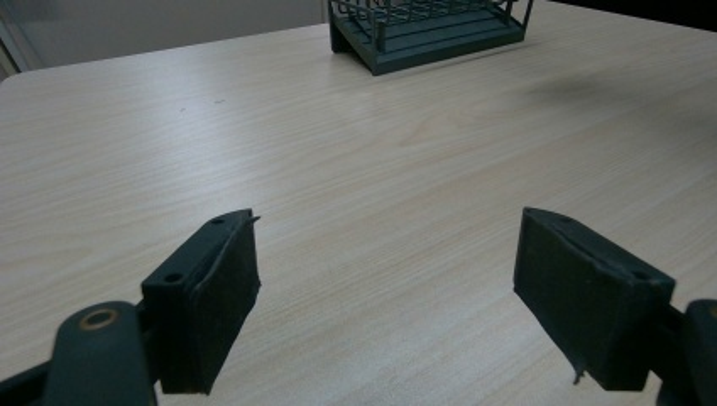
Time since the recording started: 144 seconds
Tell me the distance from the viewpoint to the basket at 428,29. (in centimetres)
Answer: About 45.9 cm
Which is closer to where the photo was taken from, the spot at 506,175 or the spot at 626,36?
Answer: The spot at 506,175
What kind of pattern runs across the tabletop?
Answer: A light wood grain
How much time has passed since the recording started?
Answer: 144 seconds
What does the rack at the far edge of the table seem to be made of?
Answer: It seems to be made of dark-coated metal, with a wire upper part.
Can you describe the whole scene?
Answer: A pale wood-grain table fills most of the view, with a dark wire rack or basket partly visible at its far edge. Two dark gripper fingers reach in from the lower left and lower right, held apart with nothing between them.
